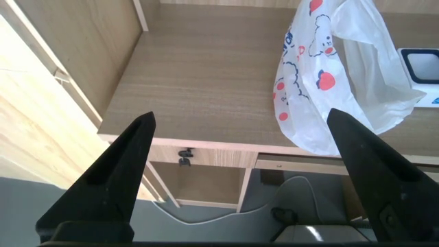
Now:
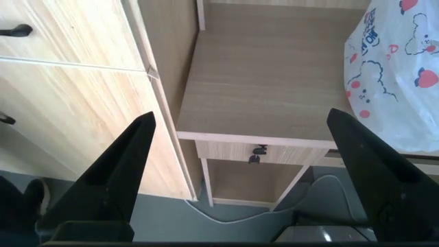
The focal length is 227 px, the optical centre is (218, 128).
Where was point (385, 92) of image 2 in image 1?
[301, 94]
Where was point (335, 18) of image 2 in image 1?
[284, 18]
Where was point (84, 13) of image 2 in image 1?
out of view
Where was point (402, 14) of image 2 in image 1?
[310, 15]
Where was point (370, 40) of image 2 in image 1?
[289, 41]
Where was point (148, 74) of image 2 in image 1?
[55, 77]
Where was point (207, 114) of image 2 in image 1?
[131, 116]
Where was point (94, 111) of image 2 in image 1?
[23, 113]
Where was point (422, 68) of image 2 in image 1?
[321, 71]
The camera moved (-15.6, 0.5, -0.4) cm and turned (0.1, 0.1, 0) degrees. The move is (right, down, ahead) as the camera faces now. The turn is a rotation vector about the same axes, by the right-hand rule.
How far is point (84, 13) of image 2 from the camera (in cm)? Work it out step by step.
Match in image 1: out of view, so can't triangulate
Depth by eye ≈ 30.1 cm
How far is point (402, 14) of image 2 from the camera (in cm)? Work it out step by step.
Match in image 1: (310, 15)
Lens distortion: small
Corrected for the turn = (310, 15) rotated by (-0.1, -0.1, 0) degrees = (309, 16)
Parallax in x = 309 - 402 = -93 px
Pixels from centre = 309 - 218 = 91 px
Depth = (focal length * move right - pixels from centre * move ahead) / parallax = (227 * (-15.6) - 91 * (-0.4)) / (-93) = (-3541.2 - (-36.4)) / (-93) = -3504.8 / (-93) = 37.7 cm
